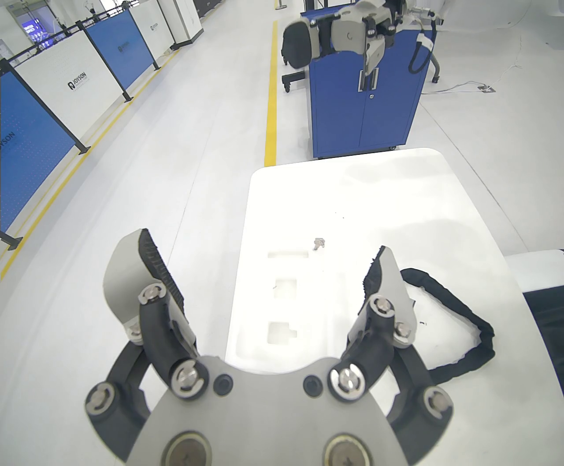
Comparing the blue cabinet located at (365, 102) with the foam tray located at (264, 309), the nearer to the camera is the foam tray.
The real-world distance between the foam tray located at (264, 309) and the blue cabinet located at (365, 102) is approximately 1317 millimeters.
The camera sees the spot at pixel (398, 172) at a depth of 606 millimeters.
